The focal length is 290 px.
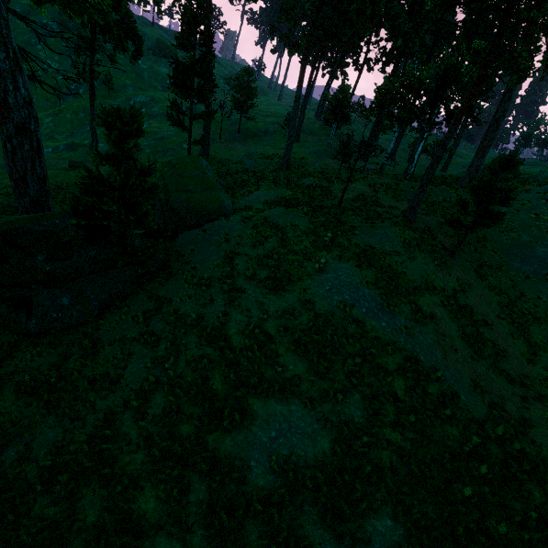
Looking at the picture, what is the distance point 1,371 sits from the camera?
12.1 metres

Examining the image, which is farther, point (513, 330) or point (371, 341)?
point (513, 330)

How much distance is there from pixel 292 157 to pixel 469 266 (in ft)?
82.0

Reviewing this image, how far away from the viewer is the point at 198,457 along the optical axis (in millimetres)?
8737

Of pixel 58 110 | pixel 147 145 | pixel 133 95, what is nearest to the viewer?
pixel 147 145

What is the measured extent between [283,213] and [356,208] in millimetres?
5031

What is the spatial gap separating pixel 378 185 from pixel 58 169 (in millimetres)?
34210

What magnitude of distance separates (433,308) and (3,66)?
21025mm

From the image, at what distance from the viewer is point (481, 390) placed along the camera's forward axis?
11288mm

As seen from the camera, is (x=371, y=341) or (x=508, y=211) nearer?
(x=371, y=341)

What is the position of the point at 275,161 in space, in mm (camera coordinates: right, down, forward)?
(241, -13182, 34301)

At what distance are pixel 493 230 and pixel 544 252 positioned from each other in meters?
3.21

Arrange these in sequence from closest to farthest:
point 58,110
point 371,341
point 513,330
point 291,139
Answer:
point 371,341 < point 513,330 < point 291,139 < point 58,110

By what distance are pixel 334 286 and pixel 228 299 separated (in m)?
4.77

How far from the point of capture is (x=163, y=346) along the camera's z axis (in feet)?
38.5

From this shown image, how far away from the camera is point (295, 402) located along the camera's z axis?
9741mm

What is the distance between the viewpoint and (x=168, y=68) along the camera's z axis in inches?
2598

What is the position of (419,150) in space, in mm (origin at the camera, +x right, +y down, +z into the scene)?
(14569, -12358, 29042)

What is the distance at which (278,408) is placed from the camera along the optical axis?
9641mm

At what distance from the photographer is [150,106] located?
47.8 metres

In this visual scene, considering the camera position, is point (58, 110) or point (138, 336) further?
point (58, 110)

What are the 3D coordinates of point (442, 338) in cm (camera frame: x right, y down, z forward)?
(708, 269, 1218)

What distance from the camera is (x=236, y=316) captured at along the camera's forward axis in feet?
40.8
